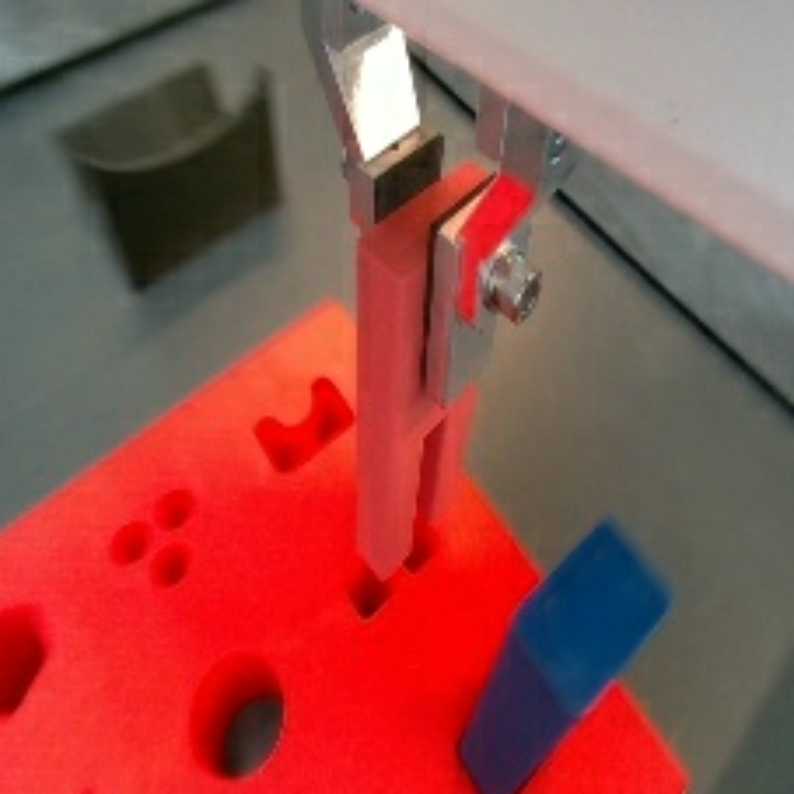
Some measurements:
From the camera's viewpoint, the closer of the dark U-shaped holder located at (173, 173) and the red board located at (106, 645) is the red board.
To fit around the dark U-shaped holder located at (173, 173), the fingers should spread 4 inches.
